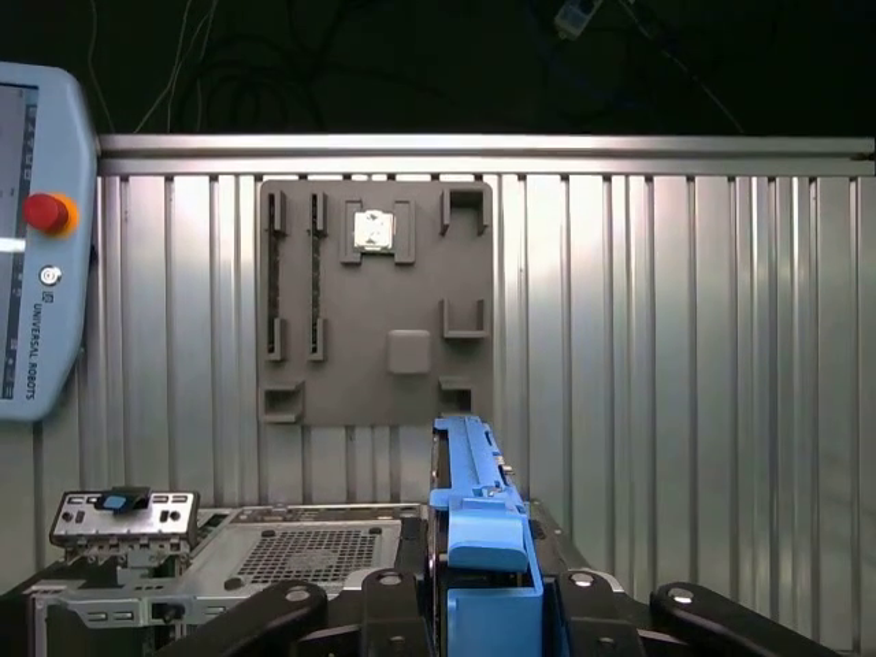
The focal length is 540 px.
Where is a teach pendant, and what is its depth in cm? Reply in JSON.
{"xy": [34, 247], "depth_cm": 44.0}
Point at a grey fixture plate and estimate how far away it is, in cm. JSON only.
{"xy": [377, 301], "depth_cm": 47.9}
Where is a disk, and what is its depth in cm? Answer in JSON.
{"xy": [474, 509], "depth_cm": 13.3}
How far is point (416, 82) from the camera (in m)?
1.313
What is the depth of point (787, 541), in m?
0.507
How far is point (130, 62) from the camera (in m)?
1.296
